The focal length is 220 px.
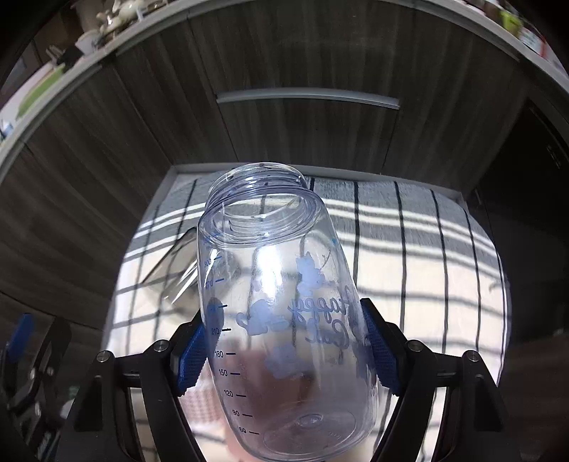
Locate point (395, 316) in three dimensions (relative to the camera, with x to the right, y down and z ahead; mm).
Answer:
(119, 80, 213)

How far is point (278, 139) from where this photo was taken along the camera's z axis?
742 mm

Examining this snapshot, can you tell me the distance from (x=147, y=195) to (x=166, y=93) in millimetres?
472

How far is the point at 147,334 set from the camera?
0.228 metres

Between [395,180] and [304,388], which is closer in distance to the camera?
[304,388]

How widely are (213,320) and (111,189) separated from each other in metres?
0.886

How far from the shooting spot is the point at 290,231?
0.081m

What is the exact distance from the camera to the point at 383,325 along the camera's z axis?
81 millimetres

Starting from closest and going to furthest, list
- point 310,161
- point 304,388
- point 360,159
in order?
point 304,388, point 360,159, point 310,161

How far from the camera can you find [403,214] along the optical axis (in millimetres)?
265

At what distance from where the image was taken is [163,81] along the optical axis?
0.519 metres

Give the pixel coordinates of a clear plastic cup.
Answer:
(280, 320)

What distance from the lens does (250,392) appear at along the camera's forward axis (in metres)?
0.062

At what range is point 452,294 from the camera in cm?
21.1

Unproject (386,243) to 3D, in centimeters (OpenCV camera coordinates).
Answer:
(12.0, -0.1, 25.1)

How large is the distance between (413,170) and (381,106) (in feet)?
1.002

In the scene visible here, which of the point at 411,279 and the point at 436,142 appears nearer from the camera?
the point at 411,279

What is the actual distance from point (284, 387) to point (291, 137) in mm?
789
